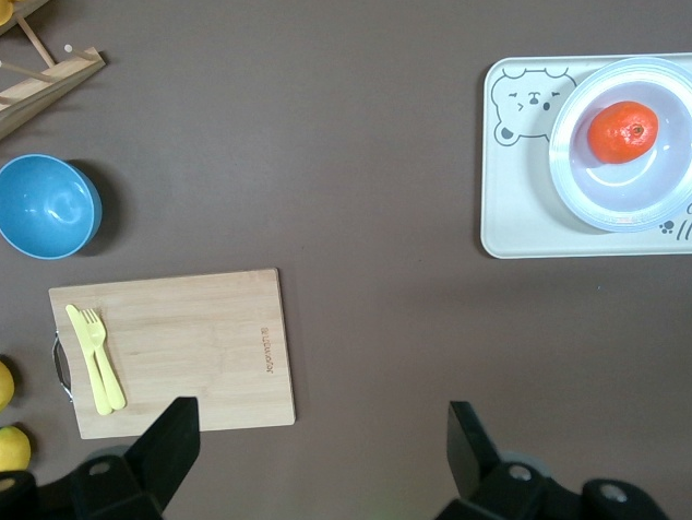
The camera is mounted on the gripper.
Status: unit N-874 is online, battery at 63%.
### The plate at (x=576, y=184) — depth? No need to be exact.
~0.58 m

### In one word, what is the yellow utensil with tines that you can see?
Fork

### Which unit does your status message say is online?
The unit that is online is N-874.

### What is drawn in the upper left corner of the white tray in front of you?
A cartoon bear face

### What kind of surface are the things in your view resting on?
They are resting on a plain, smooth grey-brown surface.

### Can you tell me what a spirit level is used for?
A spirit level is used to check whether a surface is perfectly horizontal or vertical.

